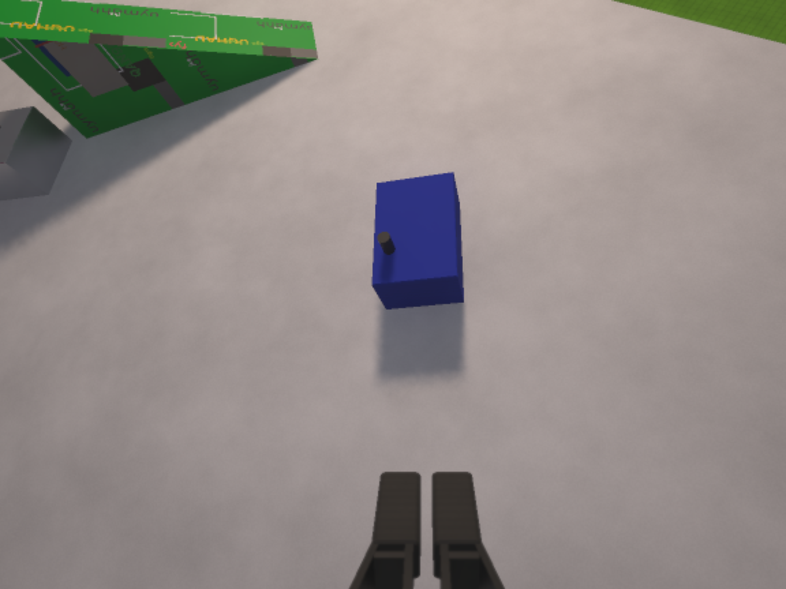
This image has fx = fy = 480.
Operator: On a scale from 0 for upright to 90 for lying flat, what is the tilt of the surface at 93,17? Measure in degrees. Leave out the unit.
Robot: 66
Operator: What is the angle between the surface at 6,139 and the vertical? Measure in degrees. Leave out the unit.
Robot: 90
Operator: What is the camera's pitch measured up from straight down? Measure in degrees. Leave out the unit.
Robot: 32
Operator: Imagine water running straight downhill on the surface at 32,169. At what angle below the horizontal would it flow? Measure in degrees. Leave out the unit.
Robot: 90
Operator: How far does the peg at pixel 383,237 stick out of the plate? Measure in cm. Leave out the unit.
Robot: 1.1
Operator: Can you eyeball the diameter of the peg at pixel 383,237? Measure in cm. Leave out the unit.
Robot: 0.6
